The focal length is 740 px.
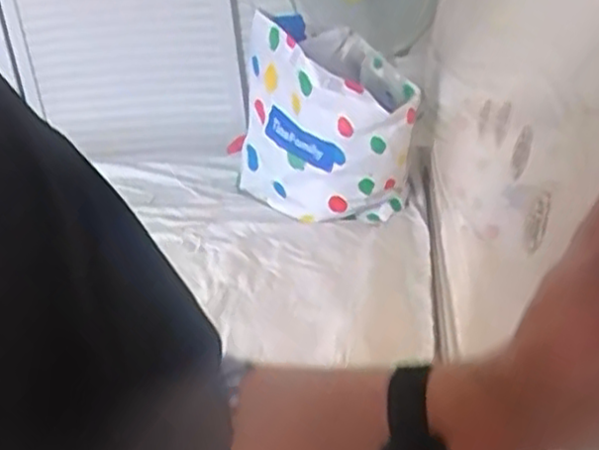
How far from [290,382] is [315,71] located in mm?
888

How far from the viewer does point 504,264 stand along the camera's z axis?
105.8cm

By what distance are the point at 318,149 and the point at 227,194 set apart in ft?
1.100

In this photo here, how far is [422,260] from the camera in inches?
49.37

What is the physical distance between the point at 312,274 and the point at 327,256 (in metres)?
0.067

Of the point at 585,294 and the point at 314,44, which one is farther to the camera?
the point at 314,44

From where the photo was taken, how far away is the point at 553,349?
1.147ft

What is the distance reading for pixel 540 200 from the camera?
0.557 m

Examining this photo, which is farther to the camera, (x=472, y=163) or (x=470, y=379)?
(x=472, y=163)

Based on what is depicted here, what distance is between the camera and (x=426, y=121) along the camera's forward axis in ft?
5.530

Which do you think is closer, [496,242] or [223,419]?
[223,419]

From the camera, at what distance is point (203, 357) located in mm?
405

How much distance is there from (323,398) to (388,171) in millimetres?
935

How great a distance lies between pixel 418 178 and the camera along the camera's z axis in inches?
58.25

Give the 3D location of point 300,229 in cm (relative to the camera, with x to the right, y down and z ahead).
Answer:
(0.2, 0.8, 134.4)

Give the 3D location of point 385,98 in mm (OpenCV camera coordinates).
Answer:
(148, -218, 1282)

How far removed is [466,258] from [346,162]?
10.90 inches

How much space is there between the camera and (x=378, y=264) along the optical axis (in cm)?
119.7

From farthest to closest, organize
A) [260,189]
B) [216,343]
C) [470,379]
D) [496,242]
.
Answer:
[260,189], [496,242], [216,343], [470,379]

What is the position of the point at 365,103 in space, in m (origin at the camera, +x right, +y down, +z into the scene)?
(0.110, -0.201, 1.230)

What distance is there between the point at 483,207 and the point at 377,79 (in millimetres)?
319

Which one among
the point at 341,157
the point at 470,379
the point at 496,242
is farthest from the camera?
the point at 341,157

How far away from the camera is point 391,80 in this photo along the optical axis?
129.4 centimetres
